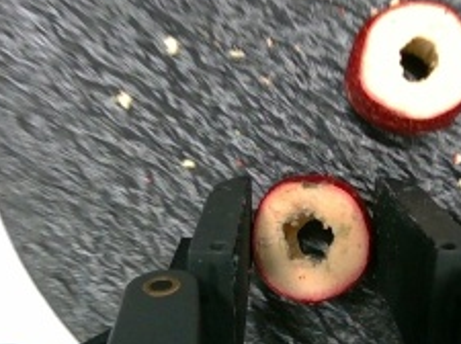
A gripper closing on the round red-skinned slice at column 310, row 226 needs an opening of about 0.022 metres.
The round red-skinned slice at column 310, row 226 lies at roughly 0.093 metres from the camera.
